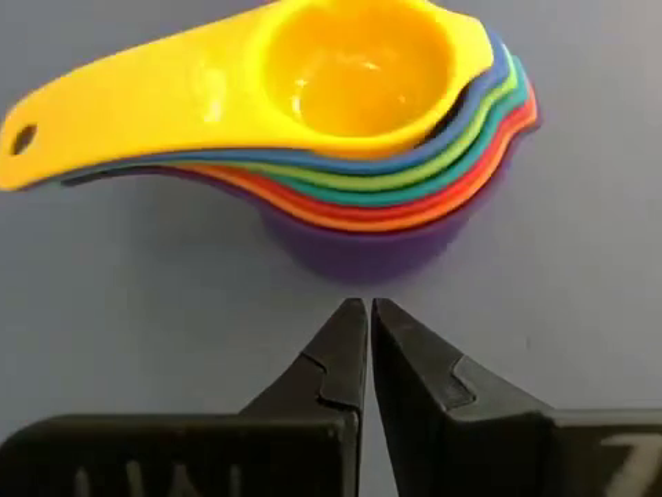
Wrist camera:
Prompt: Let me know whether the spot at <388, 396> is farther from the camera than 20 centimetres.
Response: no

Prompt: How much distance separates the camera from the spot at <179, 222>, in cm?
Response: 17.1 centimetres

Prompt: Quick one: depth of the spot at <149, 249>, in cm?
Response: 16.7 centimetres

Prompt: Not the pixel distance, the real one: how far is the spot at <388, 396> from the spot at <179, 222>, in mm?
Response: 114 millimetres

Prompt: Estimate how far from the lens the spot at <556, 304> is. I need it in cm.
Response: 15.1 centimetres

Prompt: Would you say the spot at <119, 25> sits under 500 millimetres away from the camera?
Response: yes

